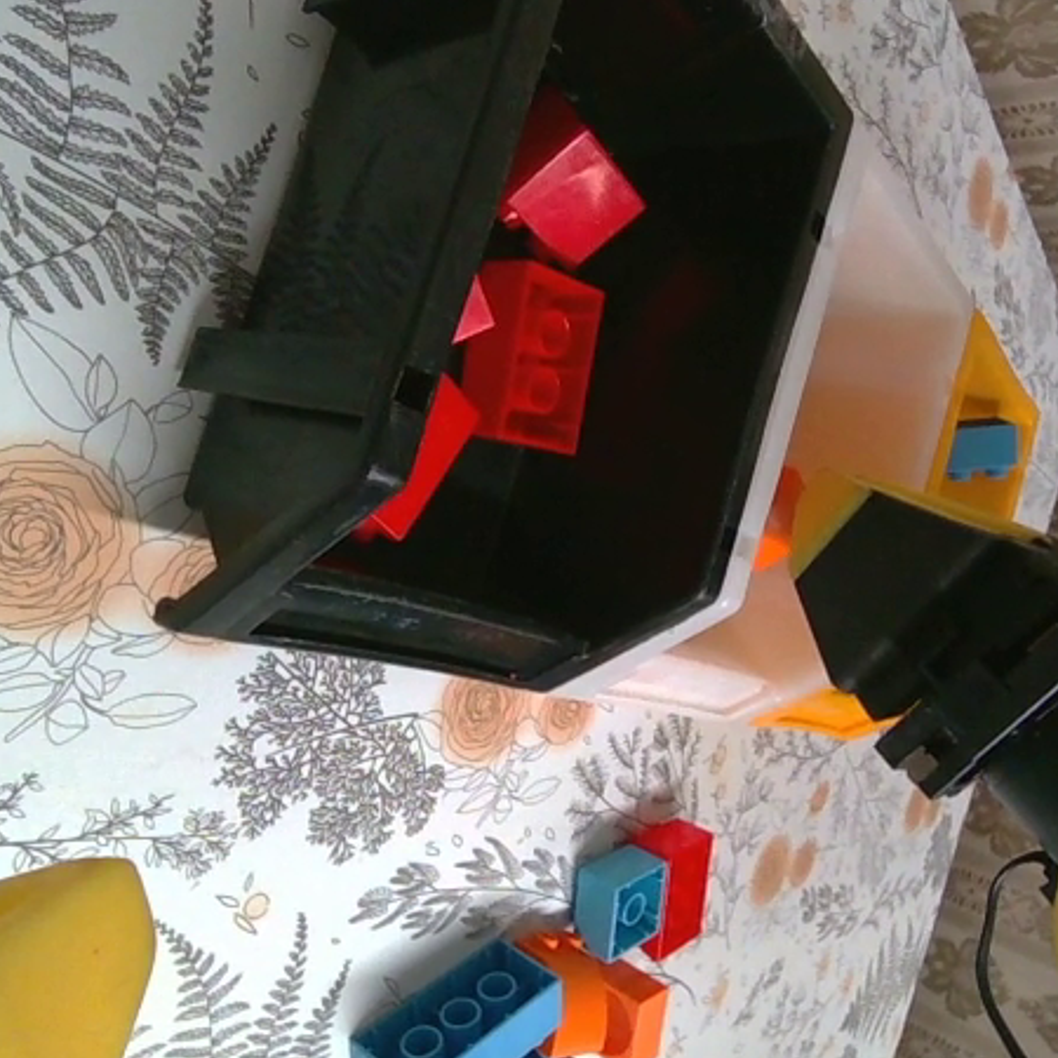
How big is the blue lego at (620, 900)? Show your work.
True size ≈ 3.9 cm
Edge pixels: (620, 849), (620, 955)
Apparent size = 955 − 849 = 106 px
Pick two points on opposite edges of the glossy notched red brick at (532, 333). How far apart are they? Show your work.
True size ≈ 4.9 cm
Edge pixels: (513, 444), (545, 266)
Apparent size = √((545 − 513)² + (444 − 266)²) = 181 px
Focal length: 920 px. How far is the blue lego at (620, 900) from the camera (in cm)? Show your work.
Depth = focal length × true size / apparent size = 920 × 3.9 / 106 = 33.8 cm
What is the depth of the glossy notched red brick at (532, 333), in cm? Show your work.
Depth = focal length × true size / apparent size = 920 × 4.9 / 181 = 24.9 cm
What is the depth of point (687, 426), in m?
0.25
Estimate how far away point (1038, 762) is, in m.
0.23
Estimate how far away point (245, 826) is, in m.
0.24
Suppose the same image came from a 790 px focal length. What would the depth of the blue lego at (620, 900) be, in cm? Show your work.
Depth = focal length × true size / apparent size = 790 × 3.9 / 106 = 29.1 cm
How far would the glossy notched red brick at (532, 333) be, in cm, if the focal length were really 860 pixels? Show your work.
Depth = focal length × true size / apparent size = 860 × 4.9 / 181 = 23.3 cm
